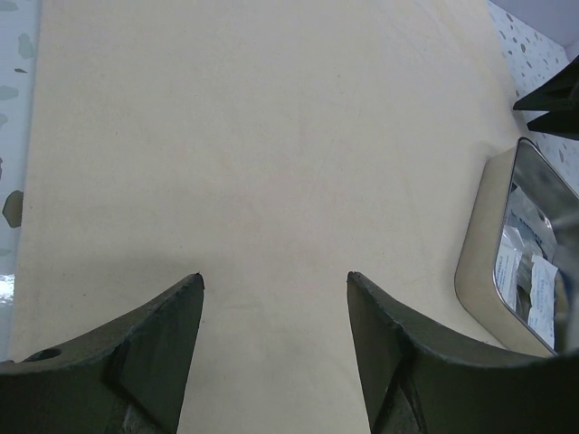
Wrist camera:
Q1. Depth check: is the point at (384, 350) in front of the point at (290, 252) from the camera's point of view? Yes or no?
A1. yes

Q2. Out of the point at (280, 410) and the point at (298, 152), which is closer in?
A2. the point at (280, 410)

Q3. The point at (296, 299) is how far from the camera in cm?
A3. 24.8 cm

